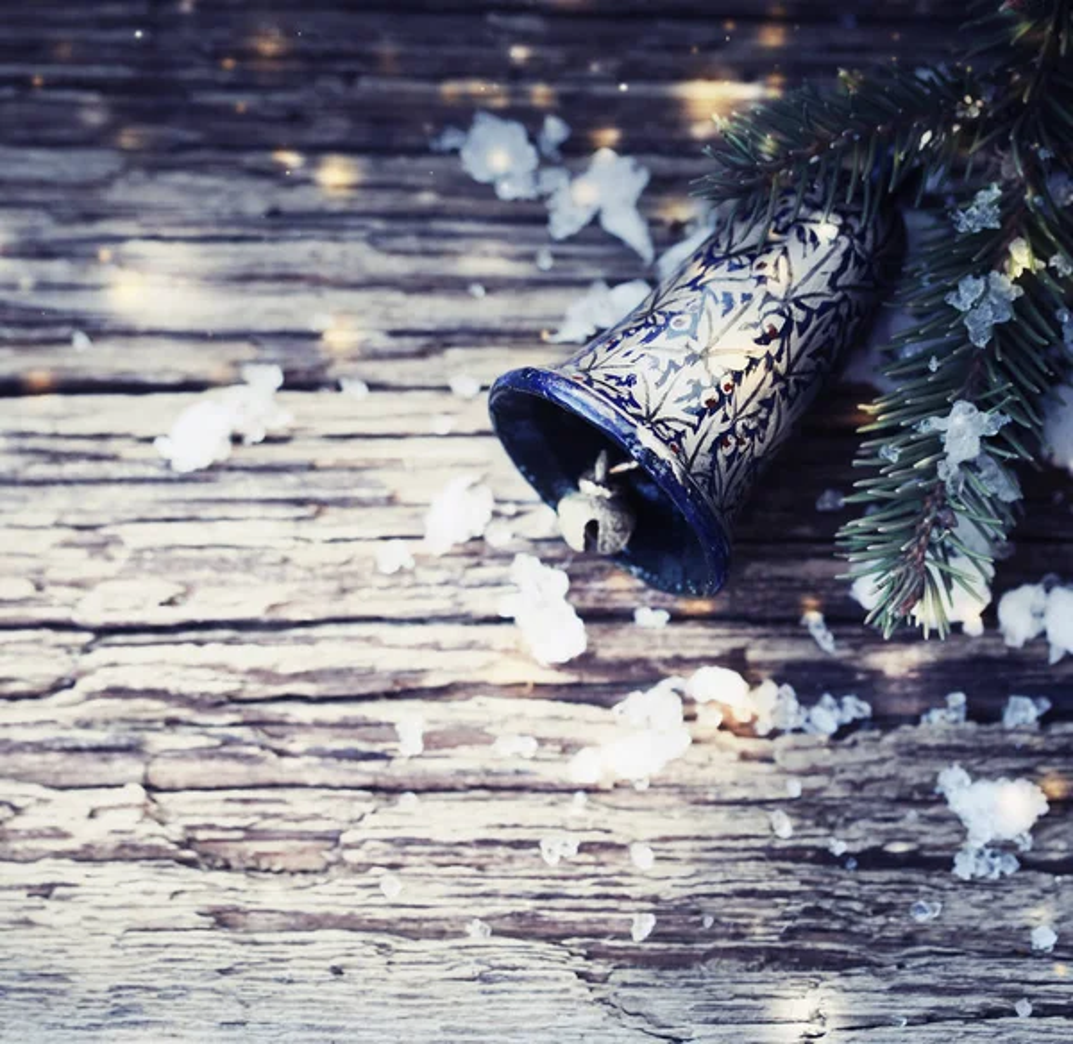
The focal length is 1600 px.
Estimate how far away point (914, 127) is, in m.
0.298
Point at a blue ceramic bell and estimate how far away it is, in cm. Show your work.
Pixel: (696, 392)
Opposite edges: (564, 535), (878, 217)
Size in pixels = √((878 − 564)² + (535 − 217)²) = 447 px
Real size ≈ 8.6 cm
Depth = focal length × real size / size in pixels = 1600 × 8.6 / 447 = 30.8 cm
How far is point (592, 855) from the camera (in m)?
0.341
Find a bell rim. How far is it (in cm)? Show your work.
Pixel: (641, 454)
Opposite edges: (517, 369), (728, 569)
Size in pixels = √((728 − 517)² + (569 − 369)²) = 291 px
Real size ≈ 5.3 cm
Depth = focal length × real size / size in pixels = 1600 × 5.3 / 291 = 29.1 cm
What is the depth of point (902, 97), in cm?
29.8
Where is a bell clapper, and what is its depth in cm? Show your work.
Pixel: (598, 510)
Opposite edges: (591, 549), (607, 451)
Size in pixels = √((607 − 591)² + (549 − 451)²) = 99 px
Real size ≈ 2.0 cm
Depth = focal length × real size / size in pixels = 1600 × 2.0 / 99 = 32.3 cm
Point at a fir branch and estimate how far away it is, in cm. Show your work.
Pixel: (912, 447)
Opposite edges: (887, 633), (1016, 201)
Size in pixels = √((1016 − 887)² + (633 − 201)²) = 451 px
Real size ≈ 8.4 cm
Depth = focal length × real size / size in pixels = 1600 × 8.4 / 451 = 29.8 cm
